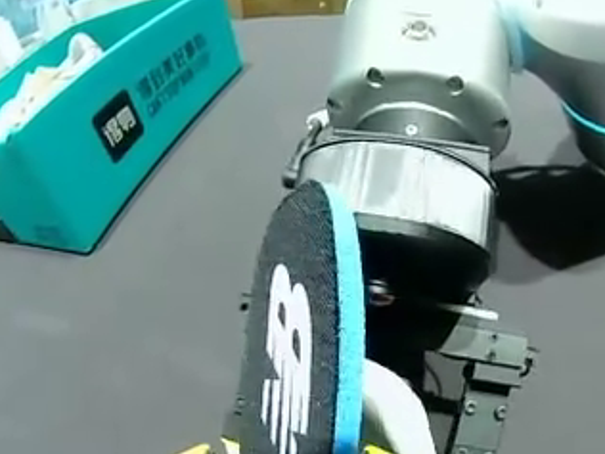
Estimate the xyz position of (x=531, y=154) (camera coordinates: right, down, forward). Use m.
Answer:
(0.227, -0.083, 0.359)

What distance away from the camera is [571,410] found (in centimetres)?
18.9

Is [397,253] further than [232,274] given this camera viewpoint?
No

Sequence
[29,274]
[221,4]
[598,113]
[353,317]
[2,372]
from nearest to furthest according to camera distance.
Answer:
[353,317] < [598,113] < [2,372] < [29,274] < [221,4]

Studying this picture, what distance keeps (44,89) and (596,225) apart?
629mm

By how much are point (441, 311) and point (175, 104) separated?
39.1cm

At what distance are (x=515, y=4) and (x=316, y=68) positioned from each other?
15.26 inches

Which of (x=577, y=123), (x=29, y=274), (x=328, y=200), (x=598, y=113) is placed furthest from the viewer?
(x=29, y=274)

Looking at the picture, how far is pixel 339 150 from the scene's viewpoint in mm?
113

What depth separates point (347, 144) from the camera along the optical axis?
0.113 m

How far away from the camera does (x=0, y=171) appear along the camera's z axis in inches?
10.89

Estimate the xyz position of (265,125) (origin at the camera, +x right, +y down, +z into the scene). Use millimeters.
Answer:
(-41, -114, 441)

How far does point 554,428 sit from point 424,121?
0.189 metres

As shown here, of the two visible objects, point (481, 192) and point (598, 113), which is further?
point (598, 113)

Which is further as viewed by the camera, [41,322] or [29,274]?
[29,274]

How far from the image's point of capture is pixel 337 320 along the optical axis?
76 mm

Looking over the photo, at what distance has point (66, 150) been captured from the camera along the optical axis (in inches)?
11.91

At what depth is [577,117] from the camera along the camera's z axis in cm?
20.3

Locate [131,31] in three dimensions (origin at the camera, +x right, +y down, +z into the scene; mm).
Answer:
(-262, -318, 545)

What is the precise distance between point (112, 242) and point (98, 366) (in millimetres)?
129

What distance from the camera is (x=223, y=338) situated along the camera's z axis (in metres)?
0.263

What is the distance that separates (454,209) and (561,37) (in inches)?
5.47

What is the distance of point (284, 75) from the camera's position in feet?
1.737
